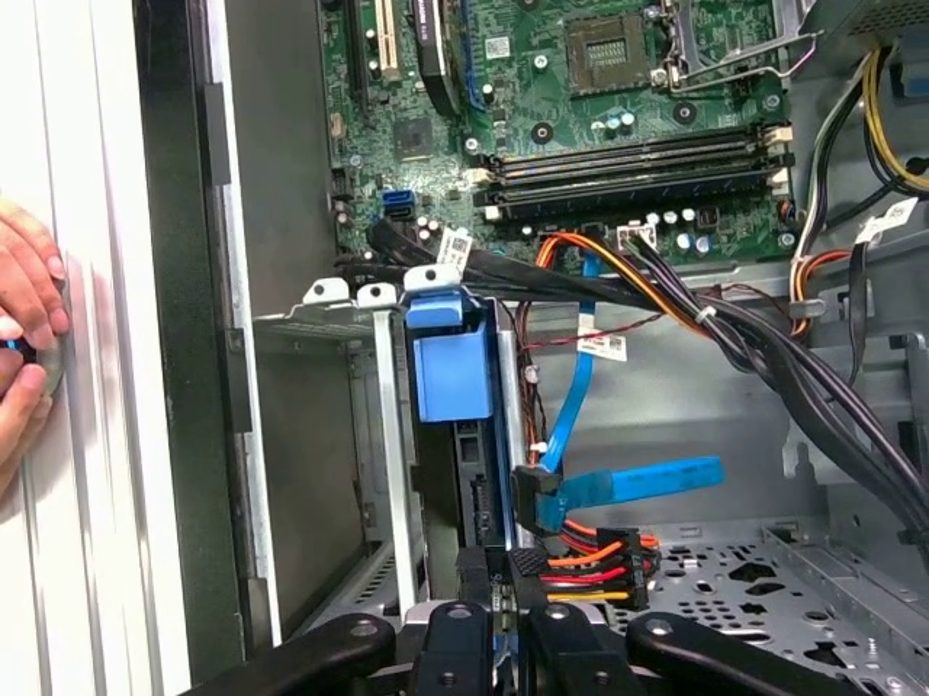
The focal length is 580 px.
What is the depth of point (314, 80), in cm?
31.2
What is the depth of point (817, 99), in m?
0.30
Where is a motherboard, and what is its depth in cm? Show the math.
Pixel: (514, 122)
Opposite edges: (330, 131), (790, 131)
Span in pixels = 790 − 330 = 460 px
Actual span ≈ 24.0 cm
Depth = focal length × actual span ÷ span in pixels = 580 × 24.0 ÷ 460 = 30.3 cm
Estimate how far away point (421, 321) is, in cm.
17.4
